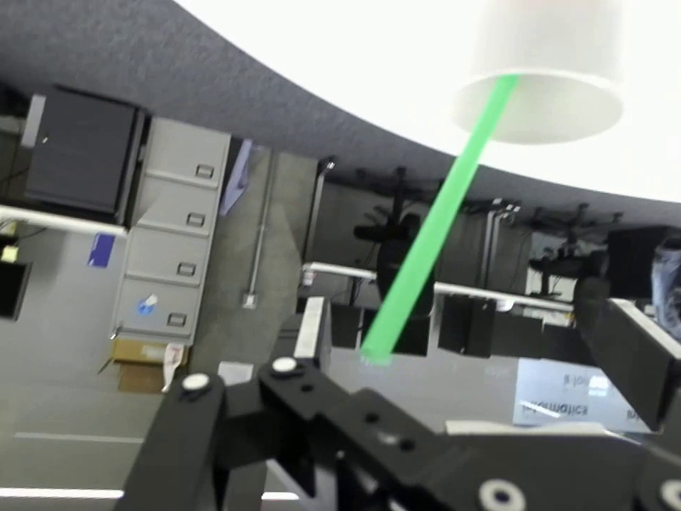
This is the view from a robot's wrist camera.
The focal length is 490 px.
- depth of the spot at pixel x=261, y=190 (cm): 326.7
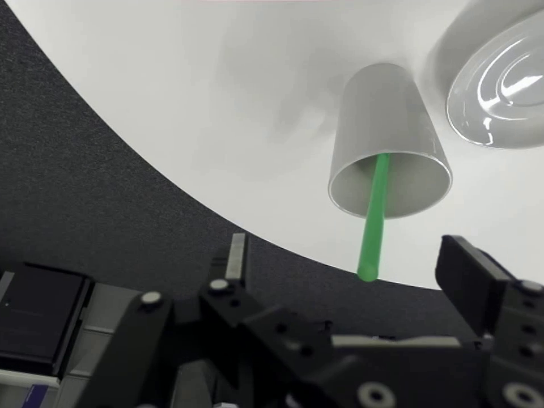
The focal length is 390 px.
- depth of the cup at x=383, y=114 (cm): 28.1
